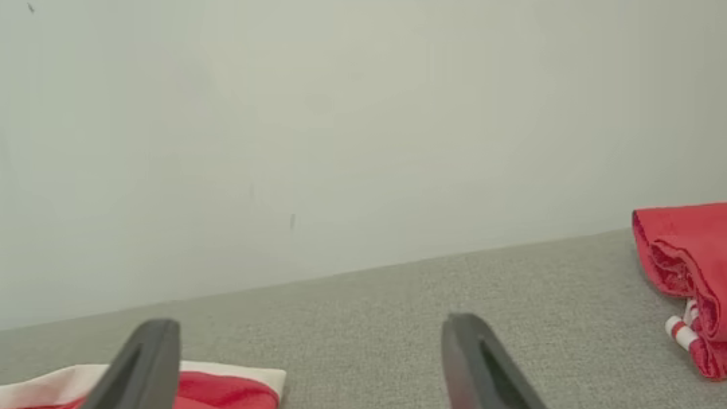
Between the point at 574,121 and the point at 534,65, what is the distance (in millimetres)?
65

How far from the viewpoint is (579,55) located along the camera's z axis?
2.033ft

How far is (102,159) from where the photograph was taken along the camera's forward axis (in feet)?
2.185

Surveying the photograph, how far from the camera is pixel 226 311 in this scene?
474 mm

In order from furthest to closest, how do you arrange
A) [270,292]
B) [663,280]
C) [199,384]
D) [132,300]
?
[132,300] → [270,292] → [663,280] → [199,384]

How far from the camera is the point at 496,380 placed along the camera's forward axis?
93mm

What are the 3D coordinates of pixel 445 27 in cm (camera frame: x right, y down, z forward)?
(7.1, -15.3, 61.8)

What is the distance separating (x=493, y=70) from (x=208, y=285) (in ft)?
1.173

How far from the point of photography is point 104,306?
2.332 feet

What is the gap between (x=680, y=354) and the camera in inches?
12.76

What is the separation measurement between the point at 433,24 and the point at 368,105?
8.9 cm

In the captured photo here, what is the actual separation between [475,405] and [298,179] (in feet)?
1.914

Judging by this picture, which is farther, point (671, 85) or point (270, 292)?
point (671, 85)

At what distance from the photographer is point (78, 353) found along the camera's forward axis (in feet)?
1.454

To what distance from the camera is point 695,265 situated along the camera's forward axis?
0.335m

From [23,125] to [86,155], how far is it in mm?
67

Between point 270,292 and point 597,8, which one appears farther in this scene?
point 597,8

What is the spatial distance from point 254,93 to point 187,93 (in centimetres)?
6.5

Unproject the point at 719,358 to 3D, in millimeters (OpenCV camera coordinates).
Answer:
(161, 69, 296)

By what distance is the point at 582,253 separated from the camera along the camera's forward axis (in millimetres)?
466

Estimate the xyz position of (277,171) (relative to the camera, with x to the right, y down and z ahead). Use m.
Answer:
(-0.085, -0.032, 0.662)

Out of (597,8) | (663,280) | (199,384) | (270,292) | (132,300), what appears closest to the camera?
(199,384)
